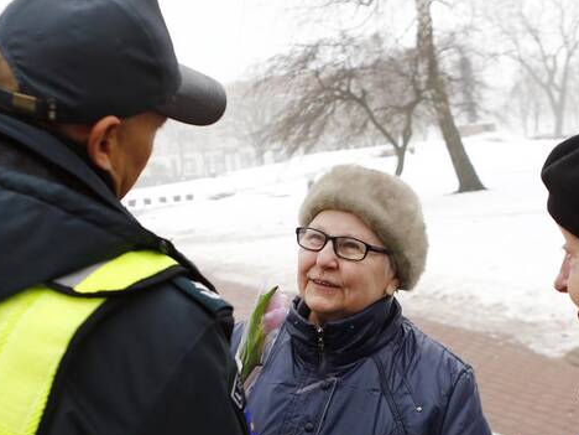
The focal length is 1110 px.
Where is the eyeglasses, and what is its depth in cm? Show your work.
Location: (340, 244)
Opposite edges: (298, 236), (387, 254)
Size in pixels = sqrt((387 - 298)^2 + (254 - 236)^2) = 91 px
Actual size ≈ 16.6 cm
Distance from the camera = focal length * actual size / size in pixels = 1110 * 16.6 / 91 = 202.5 cm
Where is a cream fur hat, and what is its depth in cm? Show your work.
Location: (375, 213)
Opposite edges: (323, 175), (426, 252)
Size in pixels = sqrt((426 - 323)^2 + (252 - 175)^2) = 129 px
Actual size ≈ 23.8 cm
Distance from the camera = focal length * actual size / size in pixels = 1110 * 23.8 / 129 = 204.8 cm
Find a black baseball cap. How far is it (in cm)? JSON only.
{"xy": [95, 57], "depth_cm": 119.8}
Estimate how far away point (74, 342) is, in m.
1.087
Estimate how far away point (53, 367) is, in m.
1.086
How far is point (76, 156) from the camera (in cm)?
122.6
